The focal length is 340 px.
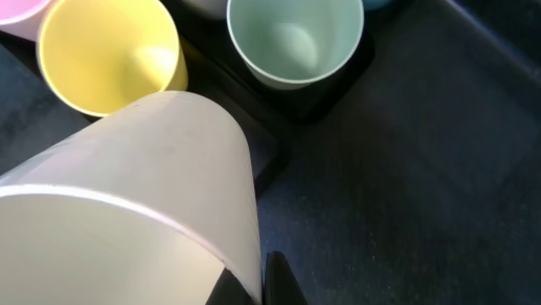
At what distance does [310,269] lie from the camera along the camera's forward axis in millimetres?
263

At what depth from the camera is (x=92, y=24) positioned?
194 mm

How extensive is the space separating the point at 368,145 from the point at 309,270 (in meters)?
0.106

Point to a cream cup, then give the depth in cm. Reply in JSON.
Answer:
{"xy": [124, 219], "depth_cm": 11.0}

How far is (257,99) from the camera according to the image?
0.261m

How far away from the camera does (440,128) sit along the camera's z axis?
26.8 centimetres

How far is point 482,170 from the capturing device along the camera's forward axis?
27.0 centimetres

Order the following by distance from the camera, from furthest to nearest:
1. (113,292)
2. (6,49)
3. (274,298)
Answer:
1. (6,49)
2. (113,292)
3. (274,298)

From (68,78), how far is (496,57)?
0.979 feet

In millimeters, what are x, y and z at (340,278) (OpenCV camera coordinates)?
(53, 96, 265)

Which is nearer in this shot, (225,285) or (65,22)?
(225,285)

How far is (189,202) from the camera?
6.3cm

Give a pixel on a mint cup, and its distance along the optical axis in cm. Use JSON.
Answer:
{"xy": [295, 19], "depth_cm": 25.1}

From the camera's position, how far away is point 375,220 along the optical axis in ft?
0.873

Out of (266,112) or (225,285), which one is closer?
(225,285)

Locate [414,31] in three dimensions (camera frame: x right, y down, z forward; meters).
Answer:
(0.111, -0.093, 0.266)

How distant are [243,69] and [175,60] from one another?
96mm

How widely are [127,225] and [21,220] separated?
1.22 inches

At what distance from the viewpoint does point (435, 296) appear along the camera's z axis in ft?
0.881
